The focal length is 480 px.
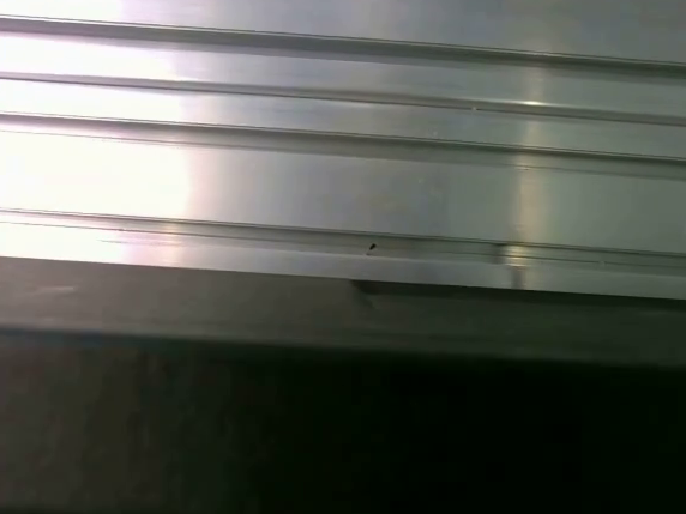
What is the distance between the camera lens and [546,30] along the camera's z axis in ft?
0.623

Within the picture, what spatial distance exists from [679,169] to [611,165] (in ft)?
0.096

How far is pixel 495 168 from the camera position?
0.678 feet

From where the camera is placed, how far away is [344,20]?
0.190 m

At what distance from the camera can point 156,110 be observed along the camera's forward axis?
0.194 m

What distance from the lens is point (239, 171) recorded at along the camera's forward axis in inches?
8.19

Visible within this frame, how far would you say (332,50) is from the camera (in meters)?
0.191

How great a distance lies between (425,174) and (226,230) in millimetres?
91

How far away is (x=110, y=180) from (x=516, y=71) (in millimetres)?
178

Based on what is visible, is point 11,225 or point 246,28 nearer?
point 246,28

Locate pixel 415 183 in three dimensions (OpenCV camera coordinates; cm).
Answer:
(3.2, -3.2, 20.9)

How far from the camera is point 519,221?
0.210 m

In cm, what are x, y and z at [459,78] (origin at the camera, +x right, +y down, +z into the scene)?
(4.8, -7.2, 19.1)

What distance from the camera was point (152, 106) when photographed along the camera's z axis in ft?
0.635

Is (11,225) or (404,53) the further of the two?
(11,225)

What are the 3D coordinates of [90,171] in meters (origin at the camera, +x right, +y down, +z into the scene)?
(-0.110, -0.037, 0.207)

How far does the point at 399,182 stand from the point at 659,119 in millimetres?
109

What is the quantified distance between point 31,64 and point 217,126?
0.075m

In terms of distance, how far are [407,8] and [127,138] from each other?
0.127 meters

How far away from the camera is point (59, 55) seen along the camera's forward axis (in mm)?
191

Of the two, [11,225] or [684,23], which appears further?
[11,225]
